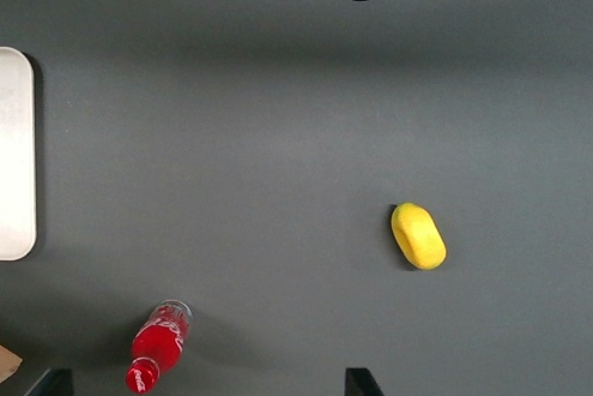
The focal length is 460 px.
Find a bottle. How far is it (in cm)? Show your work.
Location: (157, 345)
Opposite edges: (138, 334), (178, 360)
Span in pixels = sqrt((178 - 138)**2 + (360 - 334)**2) = 48 px
Actual span ~ 5.1 cm
Depth = focal length * actual span / span in pixels = 460 * 5.1 / 48 = 48.9 cm
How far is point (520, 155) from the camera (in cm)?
58.1
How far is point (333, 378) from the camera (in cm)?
61.1
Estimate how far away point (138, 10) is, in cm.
57.4
